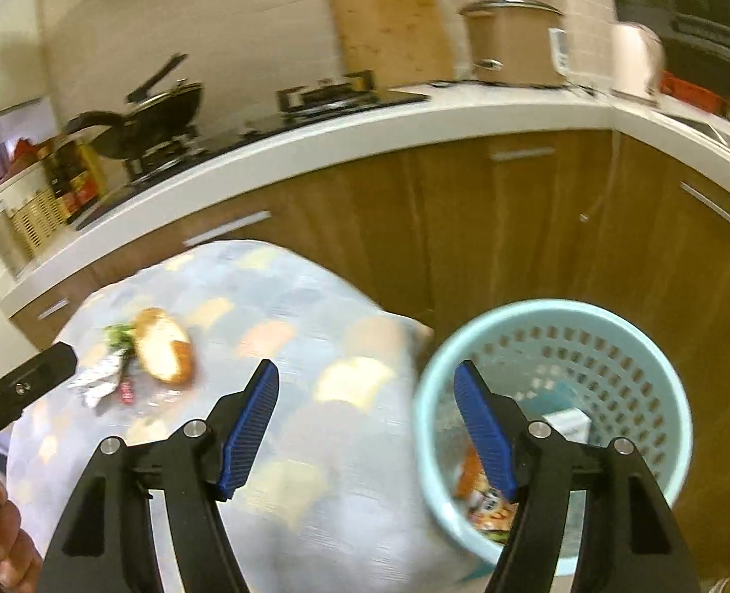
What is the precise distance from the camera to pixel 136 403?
9.09 inches

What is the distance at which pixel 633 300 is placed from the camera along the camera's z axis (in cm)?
51.4

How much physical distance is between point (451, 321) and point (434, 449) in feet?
1.549

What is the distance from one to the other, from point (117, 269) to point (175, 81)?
2.170ft

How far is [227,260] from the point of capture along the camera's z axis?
0.374 meters

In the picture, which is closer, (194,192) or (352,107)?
(194,192)

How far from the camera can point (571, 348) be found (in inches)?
11.95

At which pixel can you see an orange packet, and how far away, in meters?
(477, 494), 0.293 meters

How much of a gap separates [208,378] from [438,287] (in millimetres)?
461

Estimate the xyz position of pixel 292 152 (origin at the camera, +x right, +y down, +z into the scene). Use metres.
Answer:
(-0.097, -0.191, 0.381)

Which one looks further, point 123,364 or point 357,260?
point 357,260

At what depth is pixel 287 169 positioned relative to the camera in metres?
0.394

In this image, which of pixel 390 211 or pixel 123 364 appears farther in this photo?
pixel 390 211

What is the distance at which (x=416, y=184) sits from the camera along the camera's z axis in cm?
45.8

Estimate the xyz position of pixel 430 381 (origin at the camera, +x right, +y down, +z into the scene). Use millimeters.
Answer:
(57, 74, 263)

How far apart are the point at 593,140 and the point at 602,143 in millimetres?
29

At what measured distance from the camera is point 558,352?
0.316m

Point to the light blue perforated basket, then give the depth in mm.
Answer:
[626,341], 242 mm

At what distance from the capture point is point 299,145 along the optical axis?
37.7 cm

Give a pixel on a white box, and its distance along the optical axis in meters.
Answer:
[569, 425], 0.305 meters

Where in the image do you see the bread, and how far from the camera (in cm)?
(163,346), 25.1 cm
